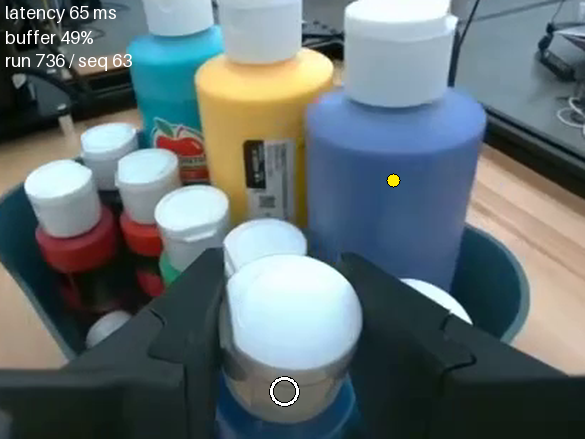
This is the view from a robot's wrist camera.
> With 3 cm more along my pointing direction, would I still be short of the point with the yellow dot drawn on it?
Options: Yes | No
No
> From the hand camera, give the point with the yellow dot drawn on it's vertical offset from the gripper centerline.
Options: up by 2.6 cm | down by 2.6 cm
up by 2.6 cm
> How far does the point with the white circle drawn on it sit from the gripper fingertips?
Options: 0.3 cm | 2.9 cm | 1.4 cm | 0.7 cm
2.9 cm
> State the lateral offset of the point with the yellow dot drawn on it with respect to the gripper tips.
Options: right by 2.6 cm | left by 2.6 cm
right by 2.6 cm
